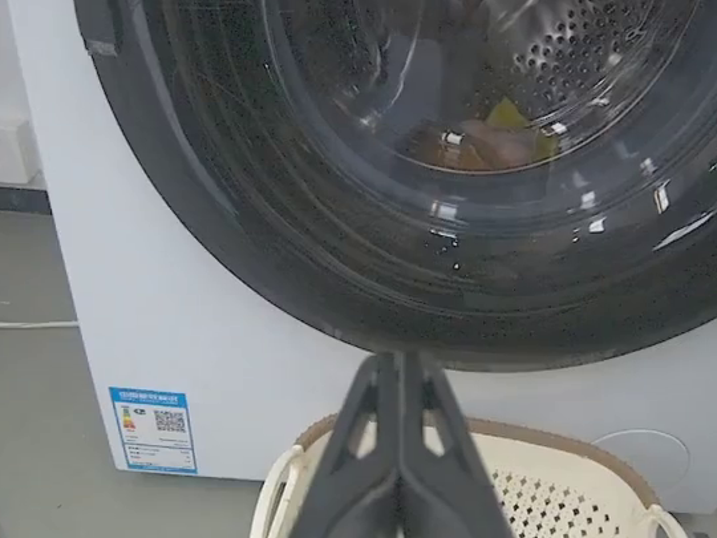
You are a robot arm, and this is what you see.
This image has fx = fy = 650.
- 3D dist the spot at pixel column 644, row 433 to the spot at pixel column 341, row 156: 0.368 metres.
- point-to-point distance the spot at pixel column 321, row 190–the spot at pixel column 521, row 40: 0.168 metres.
- distance the spot at pixel column 141, row 304 to the spot at pixel column 286, row 231: 0.160 metres.
- the spot at pixel column 141, row 304 camera distance: 0.536 metres.
- the spot at pixel column 521, row 40 depth: 0.441 metres.
- the spot at pixel column 321, row 190 vs the spot at pixel column 644, row 433 farther: The spot at pixel column 644, row 433.
